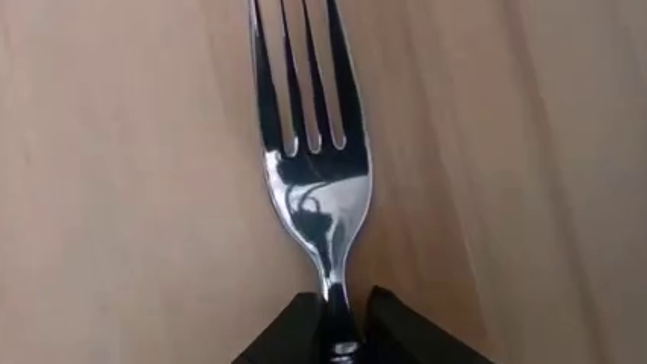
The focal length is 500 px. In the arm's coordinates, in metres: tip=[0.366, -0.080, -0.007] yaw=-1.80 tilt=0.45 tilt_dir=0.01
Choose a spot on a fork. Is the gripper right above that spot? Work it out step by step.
Fork: pixel (313, 179)
Where the gripper would land: (348, 311)
Offset right in the picture ≈ -0.007 m
Offset up in the picture ≈ 0.028 m
Picture right, in the arm's axes = (cos(yaw), sin(yaw)) = (cos(-1.80), sin(-1.80)) = (-0.227, -0.974)
Picture up, in the arm's axes = (-sin(yaw), cos(yaw)) = (0.974, -0.227)
Move = offset right × picture right + offset up × picture up = -0.007 × (-0.227, -0.974) + 0.028 × (0.974, -0.227) = (0.029, 0.000) m
Target = tip + move = (0.366, -0.080) + (0.029, 0.000) = (0.395, -0.080) m
Length of the move = √(0.029² + 0.000²) = 0.029 m
Lined up (within 0.02 m)? 0.029 ≥ 0.02, so no
